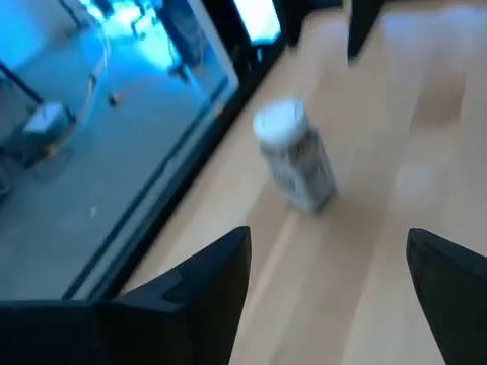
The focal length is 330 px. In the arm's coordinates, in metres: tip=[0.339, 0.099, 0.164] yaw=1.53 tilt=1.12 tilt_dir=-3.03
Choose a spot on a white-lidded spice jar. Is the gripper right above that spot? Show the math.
White-lidded spice jar: at (293, 152)
Spot straight below the gripper: below the picture
Offset right in the picture ≈ -0.035 m
Offset up in the picture ≈ 0.145 m
Picture right, in the arm's axes = (cos(yaw), sin(yaw)) = (cos(1.53), sin(1.53)) = (0.041, 0.999)
Picture up, in the arm's axes = (-sin(yaw), cos(yaw)) = (-0.999, 0.041)
Move = offset right × picture right + offset up × picture up = -0.035 × (0.041, 0.999) + 0.145 × (-0.999, 0.041) = (-0.146, -0.029) m
New position = tip + move = (0.339, 0.099) + (-0.146, -0.029) = (0.193, 0.070) m
Distance to move = √((-0.146)² + (-0.029)²) = 0.149 m
Lined up (within 0.02 m)? 0.149 ≥ 0.02, so no
